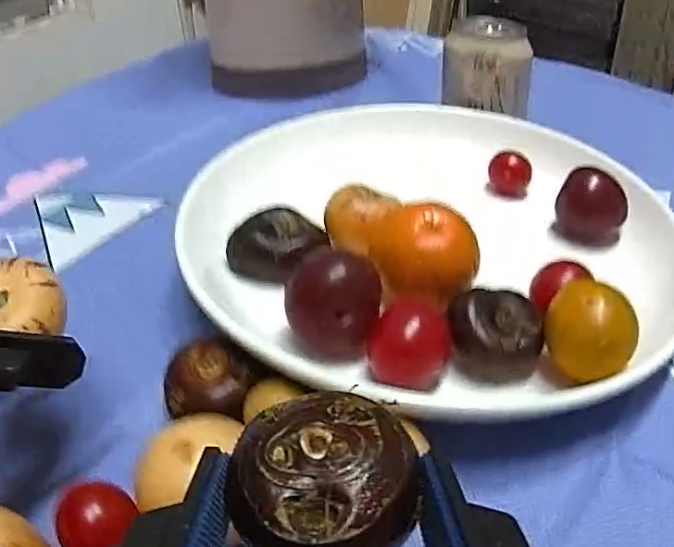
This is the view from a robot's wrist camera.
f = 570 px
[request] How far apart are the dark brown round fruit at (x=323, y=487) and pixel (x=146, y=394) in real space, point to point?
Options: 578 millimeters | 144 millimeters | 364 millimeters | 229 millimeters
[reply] 144 millimeters
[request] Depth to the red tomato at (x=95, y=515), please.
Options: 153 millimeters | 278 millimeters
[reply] 153 millimeters
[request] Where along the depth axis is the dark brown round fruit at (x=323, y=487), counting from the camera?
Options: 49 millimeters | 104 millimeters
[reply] 104 millimeters
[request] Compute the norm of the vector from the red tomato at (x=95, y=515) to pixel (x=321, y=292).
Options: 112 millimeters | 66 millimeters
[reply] 112 millimeters
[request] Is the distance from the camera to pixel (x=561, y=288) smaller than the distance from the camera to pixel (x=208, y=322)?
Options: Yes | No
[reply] Yes
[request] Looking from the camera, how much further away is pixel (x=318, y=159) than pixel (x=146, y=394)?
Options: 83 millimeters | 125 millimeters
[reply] 125 millimeters
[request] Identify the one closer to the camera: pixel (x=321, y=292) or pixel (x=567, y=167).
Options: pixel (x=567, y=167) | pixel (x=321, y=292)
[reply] pixel (x=321, y=292)
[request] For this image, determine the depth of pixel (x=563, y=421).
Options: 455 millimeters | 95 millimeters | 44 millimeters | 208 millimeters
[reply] 208 millimeters
